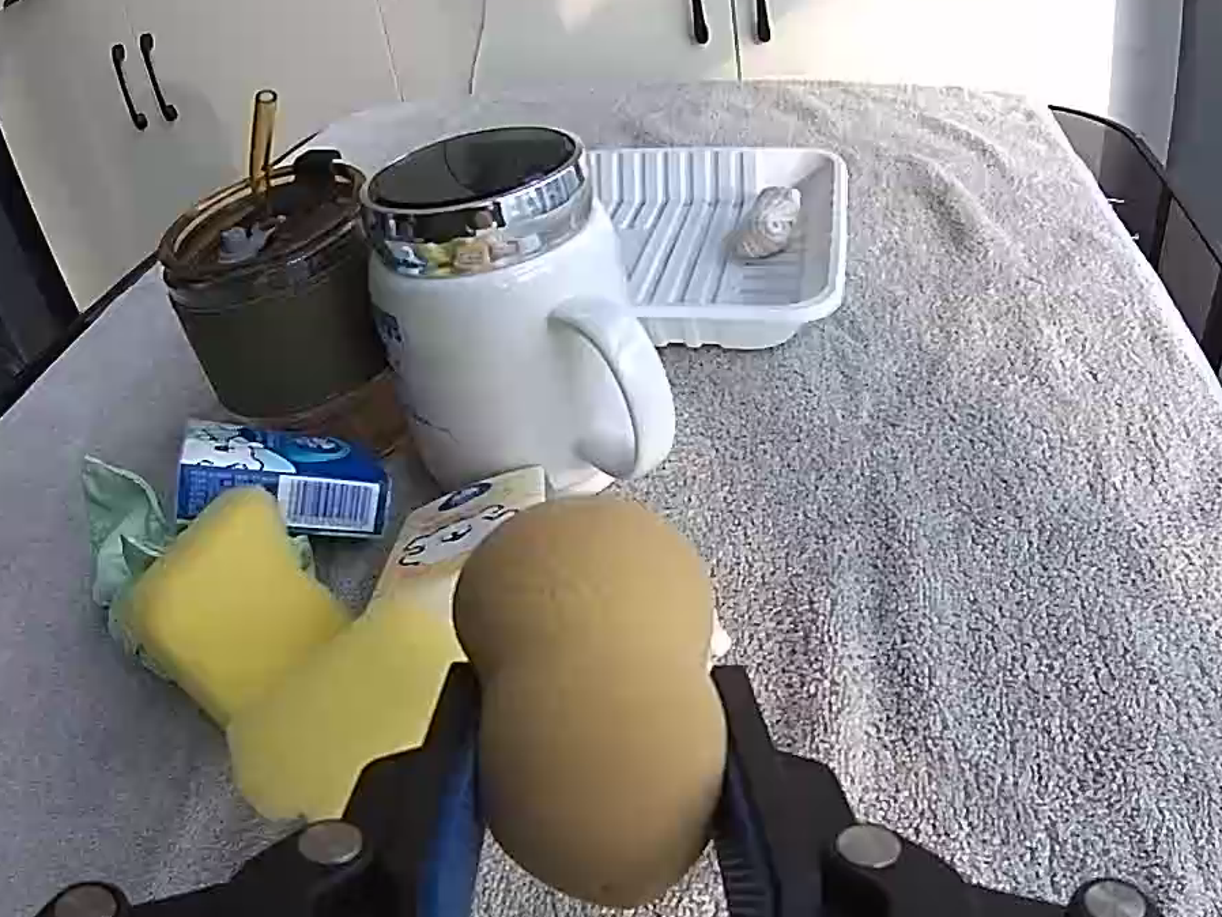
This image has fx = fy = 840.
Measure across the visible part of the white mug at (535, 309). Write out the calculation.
Physical size ≈ 8.2 cm
Endpoints: (389, 359), (624, 280)
Apparent size = √((624 − 389)² + (359 − 280)²) = 248 px
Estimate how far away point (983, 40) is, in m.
0.660
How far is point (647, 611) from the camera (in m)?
0.103
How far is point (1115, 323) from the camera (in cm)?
34.2
